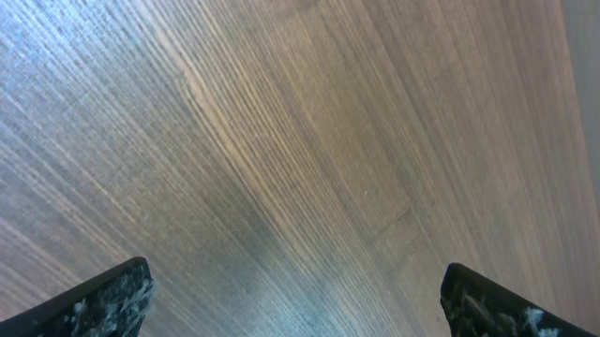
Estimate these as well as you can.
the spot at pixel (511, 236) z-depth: 32 centimeters
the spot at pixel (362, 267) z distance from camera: 23 centimeters
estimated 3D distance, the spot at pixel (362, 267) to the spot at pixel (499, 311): 16 centimeters
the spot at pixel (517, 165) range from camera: 32 centimeters
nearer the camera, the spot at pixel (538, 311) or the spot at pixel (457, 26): the spot at pixel (538, 311)
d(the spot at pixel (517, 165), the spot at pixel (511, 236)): 8 centimeters
